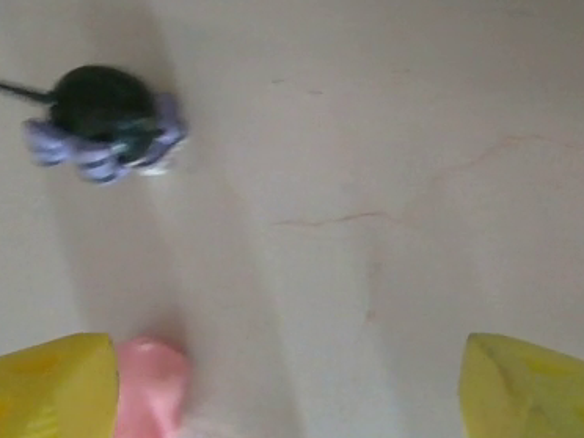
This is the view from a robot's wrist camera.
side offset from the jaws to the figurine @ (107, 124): Left 5.4 centimeters
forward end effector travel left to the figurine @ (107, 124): 9.8 centimeters
